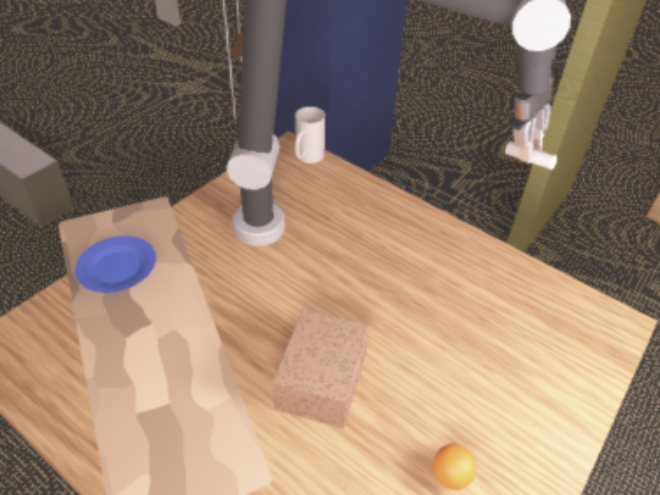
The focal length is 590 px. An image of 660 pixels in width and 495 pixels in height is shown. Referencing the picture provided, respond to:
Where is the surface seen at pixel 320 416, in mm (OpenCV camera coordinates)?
(-13, 257, 925)

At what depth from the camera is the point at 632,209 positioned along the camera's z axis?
2387 millimetres

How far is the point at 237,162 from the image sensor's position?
105.2 centimetres

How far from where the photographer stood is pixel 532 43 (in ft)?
2.696

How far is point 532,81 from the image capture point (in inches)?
34.89

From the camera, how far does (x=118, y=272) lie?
3.716 ft

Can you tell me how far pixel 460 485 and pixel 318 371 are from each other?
257 millimetres

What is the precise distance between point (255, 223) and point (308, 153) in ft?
0.885

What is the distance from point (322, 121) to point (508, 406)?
0.713m

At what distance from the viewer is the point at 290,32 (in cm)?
193.5

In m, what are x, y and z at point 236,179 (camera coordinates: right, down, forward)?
(-0.169, -0.123, 1.082)

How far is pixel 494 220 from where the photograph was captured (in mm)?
2320

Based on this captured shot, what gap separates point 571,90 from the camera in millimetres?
1664

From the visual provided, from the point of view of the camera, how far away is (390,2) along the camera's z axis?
2.005m

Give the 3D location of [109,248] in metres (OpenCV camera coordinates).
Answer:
(-0.419, 0.000, 1.168)

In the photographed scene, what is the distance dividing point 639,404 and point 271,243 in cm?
130.1
